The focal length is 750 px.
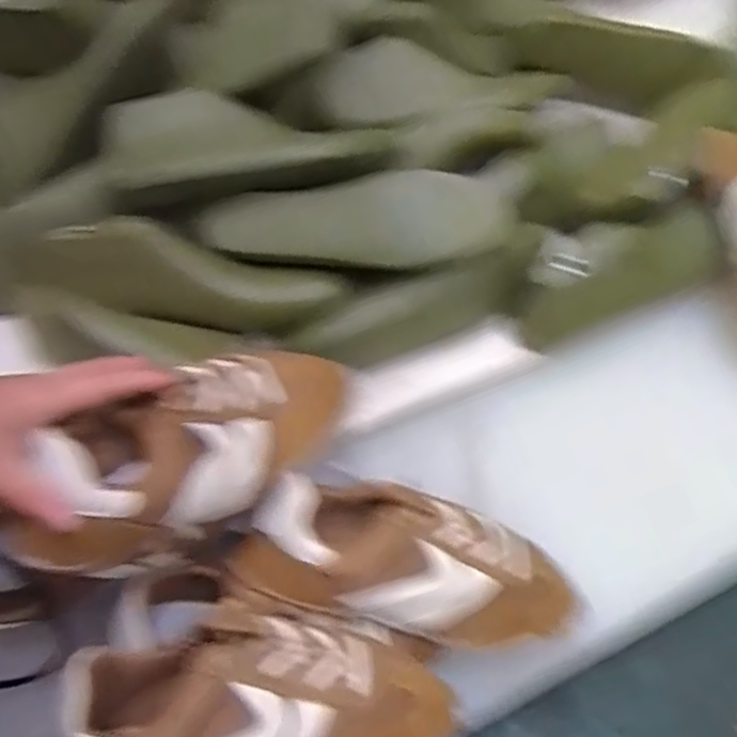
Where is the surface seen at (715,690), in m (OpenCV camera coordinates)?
(0.268, 0.249, 0.583)

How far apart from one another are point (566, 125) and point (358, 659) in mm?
548

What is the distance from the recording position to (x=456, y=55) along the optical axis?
762 mm

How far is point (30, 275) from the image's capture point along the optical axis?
1.954 ft

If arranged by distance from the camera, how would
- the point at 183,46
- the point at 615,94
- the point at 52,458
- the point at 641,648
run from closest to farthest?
the point at 52,458 < the point at 641,648 < the point at 183,46 < the point at 615,94

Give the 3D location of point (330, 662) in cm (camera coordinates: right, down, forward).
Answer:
(-2.2, 17.3, 44.3)

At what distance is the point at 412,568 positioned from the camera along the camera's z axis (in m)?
0.49

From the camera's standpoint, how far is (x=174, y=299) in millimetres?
606

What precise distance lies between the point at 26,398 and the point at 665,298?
21.62 inches

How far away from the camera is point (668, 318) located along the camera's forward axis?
2.143 ft

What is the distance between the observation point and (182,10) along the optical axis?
640 millimetres

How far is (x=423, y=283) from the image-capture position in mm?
603

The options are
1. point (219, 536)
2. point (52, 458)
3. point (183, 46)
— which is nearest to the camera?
point (52, 458)

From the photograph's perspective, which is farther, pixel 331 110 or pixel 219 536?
pixel 331 110

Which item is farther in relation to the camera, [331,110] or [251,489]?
[331,110]

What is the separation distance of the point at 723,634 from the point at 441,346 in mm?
324

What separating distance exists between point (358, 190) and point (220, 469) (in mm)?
275

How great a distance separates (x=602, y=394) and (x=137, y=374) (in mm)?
380

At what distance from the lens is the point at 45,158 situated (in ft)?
2.29

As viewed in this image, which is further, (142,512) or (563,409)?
(563,409)

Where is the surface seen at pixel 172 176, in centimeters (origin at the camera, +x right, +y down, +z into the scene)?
(-15.4, -15.1, 59.4)

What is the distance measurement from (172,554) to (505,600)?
0.22 m

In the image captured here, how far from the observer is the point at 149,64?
25.92 inches
